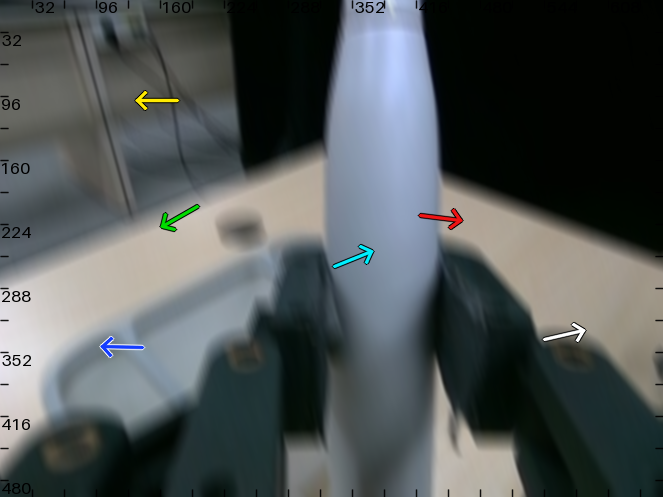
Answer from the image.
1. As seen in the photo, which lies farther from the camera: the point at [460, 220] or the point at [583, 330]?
The point at [460, 220]
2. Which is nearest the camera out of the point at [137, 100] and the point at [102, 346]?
The point at [102, 346]
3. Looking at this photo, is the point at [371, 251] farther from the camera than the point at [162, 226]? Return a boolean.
False
